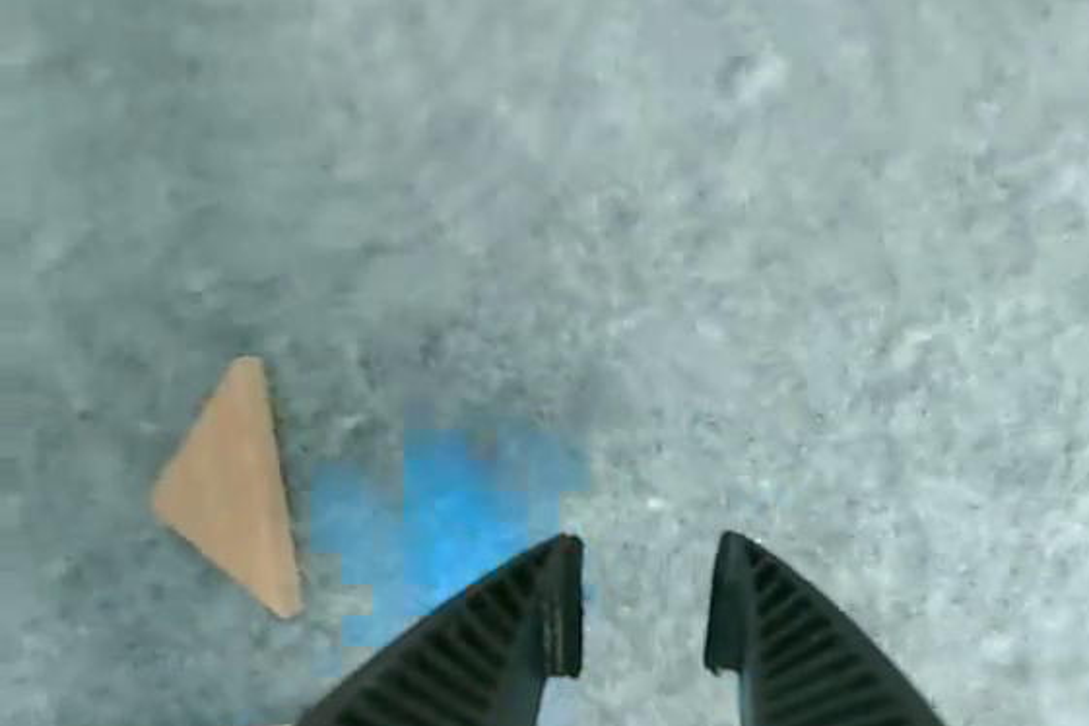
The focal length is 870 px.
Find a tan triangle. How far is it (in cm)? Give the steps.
Position in the image: (218, 494)
Edge pixels: (152, 506), (282, 484)
Span in the image = √((282 - 152)² + (506 - 484)²) = 132 px
True span ≈ 2.4 cm
Distance from the camera = focal length × true span / span in the image = 870 × 2.4 / 132 = 15.8 cm
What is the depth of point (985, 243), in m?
0.151
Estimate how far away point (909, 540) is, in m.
0.158
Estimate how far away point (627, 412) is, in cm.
16.2
